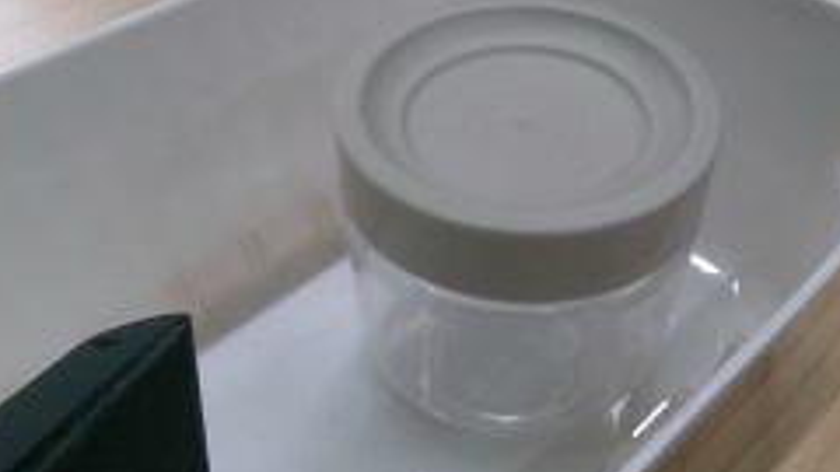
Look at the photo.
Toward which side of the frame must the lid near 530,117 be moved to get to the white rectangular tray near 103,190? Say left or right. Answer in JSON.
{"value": "left"}
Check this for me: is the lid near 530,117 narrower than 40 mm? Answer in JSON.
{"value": false}
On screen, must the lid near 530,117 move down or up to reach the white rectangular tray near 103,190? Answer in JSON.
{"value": "down"}
